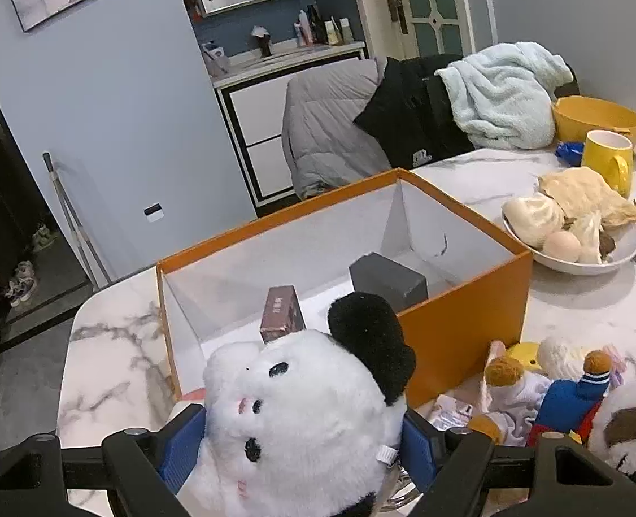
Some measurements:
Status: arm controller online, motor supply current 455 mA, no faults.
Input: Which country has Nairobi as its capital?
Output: Kenya
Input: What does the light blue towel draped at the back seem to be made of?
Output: It looks like a soft, fluffy fabric.
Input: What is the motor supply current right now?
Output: The motor supply current is 455 mA.
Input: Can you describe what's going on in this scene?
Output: A gripper is holding a black and white plush toy in front of an open box with an orange outside and white inside, set on a marble-patterned table. More soft toys sit to the right, along with a bowl of food and a yellow mug. Behind the table there are clothes and a towel draped over chairs, and a counter with bottles on it.
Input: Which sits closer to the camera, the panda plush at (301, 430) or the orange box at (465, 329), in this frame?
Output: panda plush
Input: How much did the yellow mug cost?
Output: I can't tell the mug's price from a photo.
